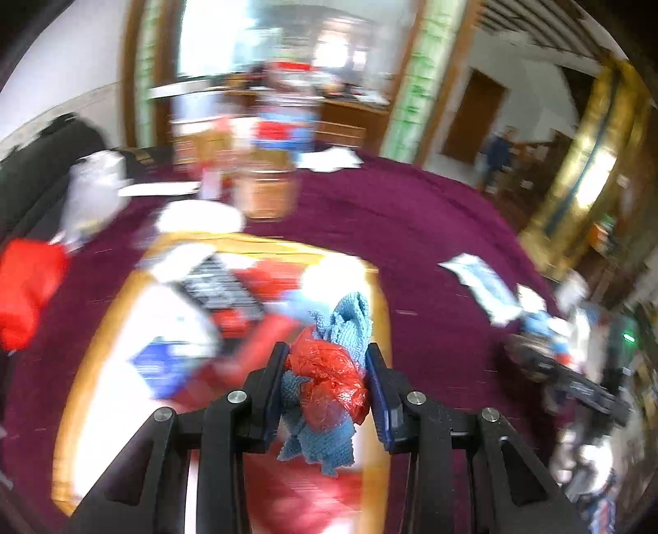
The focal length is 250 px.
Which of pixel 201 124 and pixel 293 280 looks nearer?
pixel 293 280

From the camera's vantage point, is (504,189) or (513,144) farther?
(504,189)

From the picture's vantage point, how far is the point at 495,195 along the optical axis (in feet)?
8.717

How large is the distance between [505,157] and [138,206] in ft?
12.176

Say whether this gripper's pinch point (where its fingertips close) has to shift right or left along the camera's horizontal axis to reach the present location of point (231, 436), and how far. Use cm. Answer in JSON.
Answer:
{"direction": "left", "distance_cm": 2.6}

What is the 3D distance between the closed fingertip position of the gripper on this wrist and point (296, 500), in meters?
0.123

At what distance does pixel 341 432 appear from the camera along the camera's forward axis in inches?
3.27

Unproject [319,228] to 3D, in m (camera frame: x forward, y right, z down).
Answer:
(0.372, -0.010, -0.083)

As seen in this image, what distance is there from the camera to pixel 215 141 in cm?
31.2

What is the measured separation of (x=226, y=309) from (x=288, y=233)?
0.165 meters

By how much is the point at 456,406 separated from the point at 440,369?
0.159 feet

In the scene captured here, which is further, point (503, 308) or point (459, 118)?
point (459, 118)

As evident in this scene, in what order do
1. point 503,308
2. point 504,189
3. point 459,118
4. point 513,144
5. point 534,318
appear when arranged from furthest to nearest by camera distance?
point 459,118 > point 504,189 > point 513,144 > point 503,308 > point 534,318

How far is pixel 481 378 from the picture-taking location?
25.3 centimetres

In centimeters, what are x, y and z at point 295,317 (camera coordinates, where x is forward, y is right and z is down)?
(22.2, -2.7, 2.9)

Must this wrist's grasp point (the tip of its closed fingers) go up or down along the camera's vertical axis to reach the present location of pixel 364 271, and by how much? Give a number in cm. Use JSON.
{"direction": "up", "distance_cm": 5.1}

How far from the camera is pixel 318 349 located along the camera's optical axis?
4.12 inches

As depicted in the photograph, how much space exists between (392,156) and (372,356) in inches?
58.41

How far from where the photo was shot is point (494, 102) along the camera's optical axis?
290.5 cm

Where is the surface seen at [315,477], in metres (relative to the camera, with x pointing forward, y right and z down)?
(0.149, -0.008, 0.145)

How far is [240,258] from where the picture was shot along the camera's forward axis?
249mm

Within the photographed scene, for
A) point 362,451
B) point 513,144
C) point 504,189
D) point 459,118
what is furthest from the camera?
point 459,118

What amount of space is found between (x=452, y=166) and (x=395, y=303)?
14.390ft

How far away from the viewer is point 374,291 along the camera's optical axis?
310 mm

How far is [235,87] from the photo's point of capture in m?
0.875

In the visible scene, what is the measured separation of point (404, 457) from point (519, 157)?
3813mm

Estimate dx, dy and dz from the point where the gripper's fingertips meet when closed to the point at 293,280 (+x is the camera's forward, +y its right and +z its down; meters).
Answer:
(0.113, -0.031, -0.038)
